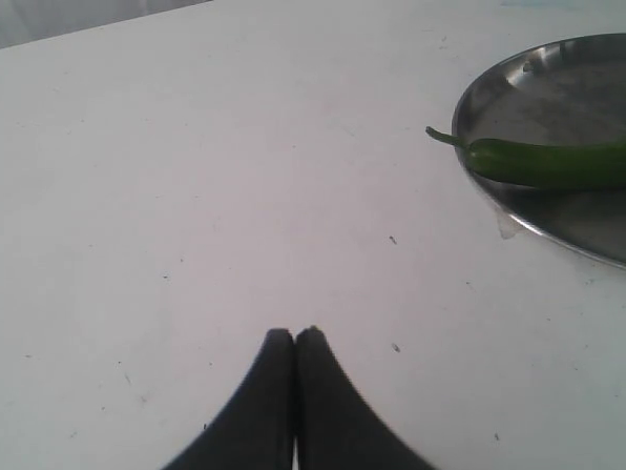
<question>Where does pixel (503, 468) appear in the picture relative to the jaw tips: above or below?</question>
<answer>below</answer>
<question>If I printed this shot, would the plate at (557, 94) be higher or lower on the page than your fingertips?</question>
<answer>higher</answer>
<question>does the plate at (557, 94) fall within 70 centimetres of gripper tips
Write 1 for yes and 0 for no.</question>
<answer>1</answer>
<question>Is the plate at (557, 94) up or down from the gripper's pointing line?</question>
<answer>up</answer>
